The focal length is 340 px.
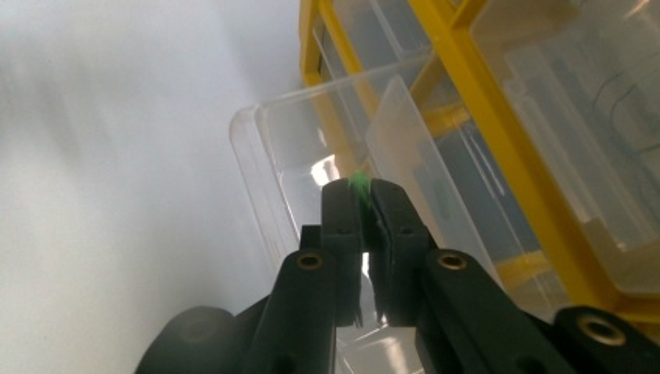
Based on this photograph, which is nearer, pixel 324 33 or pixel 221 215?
pixel 324 33

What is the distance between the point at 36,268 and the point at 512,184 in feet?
1.194

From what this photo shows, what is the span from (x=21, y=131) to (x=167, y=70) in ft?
0.476

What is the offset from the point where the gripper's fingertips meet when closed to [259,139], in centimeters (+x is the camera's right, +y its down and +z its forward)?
(-3.6, -2.5, 2.1)

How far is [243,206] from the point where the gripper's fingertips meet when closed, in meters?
0.230

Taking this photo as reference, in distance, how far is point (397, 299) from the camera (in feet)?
0.253

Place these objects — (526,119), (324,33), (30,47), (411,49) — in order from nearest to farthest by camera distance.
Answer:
1. (526,119)
2. (411,49)
3. (324,33)
4. (30,47)

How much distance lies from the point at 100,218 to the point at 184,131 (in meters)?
0.110

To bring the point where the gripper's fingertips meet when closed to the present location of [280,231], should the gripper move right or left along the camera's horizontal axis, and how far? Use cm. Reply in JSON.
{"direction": "left", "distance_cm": 2.6}

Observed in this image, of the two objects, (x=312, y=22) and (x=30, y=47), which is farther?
(x=30, y=47)

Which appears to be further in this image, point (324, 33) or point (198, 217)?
point (198, 217)

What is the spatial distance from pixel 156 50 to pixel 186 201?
17.4cm

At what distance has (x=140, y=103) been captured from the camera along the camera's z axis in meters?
0.343

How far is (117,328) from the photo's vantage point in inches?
11.05

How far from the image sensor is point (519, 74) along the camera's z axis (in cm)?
13.4

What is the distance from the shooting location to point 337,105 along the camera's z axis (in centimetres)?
15.7

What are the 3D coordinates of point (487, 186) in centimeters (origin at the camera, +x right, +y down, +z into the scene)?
(10.8, 0.0, 23.1)

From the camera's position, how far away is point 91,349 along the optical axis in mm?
274

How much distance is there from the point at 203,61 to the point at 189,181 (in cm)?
13.6

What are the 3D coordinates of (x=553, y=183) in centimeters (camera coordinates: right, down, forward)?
(8.2, -0.1, 12.3)

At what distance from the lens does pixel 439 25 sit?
0.141 m

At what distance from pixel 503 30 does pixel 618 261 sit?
0.314 feet

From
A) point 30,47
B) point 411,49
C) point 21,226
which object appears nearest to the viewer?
point 411,49

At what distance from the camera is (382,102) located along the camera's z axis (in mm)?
167

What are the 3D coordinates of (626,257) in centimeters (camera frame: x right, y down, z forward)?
(10.1, 2.4, 11.4)

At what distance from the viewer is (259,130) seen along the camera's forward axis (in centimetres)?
13.4

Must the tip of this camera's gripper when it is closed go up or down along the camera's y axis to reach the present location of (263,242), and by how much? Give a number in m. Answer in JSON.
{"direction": "down", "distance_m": 0.045}
